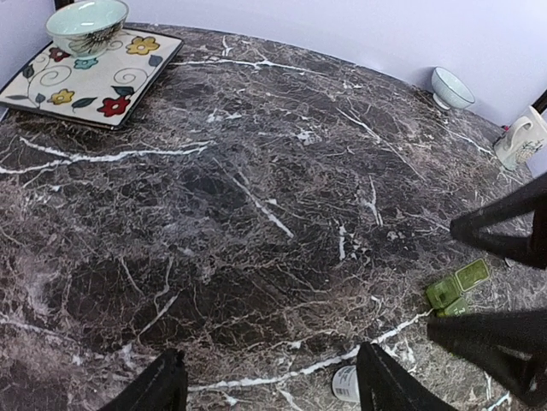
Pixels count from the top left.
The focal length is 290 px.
Q: So how far is the point at x=298, y=320 from the point at x=25, y=329?
(a) 6.7 cm (b) 3.6 cm (c) 12.6 cm (d) 23.6 cm
A: d
Q: Along the viewing direction, how far away is the point at x=438, y=77?
(a) 30.1 cm (b) 49.1 cm
A: b
Q: Which lies at a shorter distance from the camera: the point at x=298, y=320 or the point at x=364, y=193?
(a) the point at x=364, y=193 (b) the point at x=298, y=320
A: b
Q: So how far away from us is the point at x=414, y=35 in this picture?
(a) 48.0 cm (b) 69.2 cm
A: a
Q: What is the distance between the camera and the point at x=144, y=289?
(a) 10.4 cm (b) 21.9 cm
A: b
Q: Estimate the distance that separates the point at x=364, y=193 and the point at x=438, y=77.
(a) 69.9 cm (b) 20.4 cm (c) 37.7 cm
A: c
